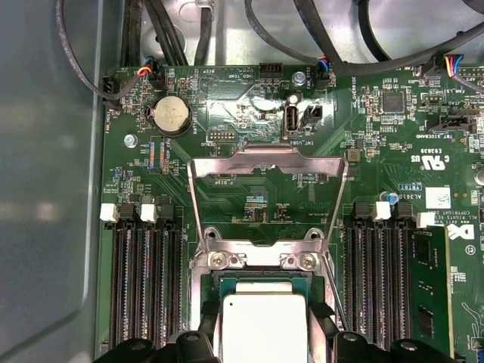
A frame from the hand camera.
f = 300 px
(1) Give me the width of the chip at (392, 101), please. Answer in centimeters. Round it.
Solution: 1
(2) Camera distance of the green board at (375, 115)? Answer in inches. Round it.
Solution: 6
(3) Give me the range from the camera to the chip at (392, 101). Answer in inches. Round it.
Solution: 6
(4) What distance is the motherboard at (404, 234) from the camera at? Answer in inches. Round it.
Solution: 6
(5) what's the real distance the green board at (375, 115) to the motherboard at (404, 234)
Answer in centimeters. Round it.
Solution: 7
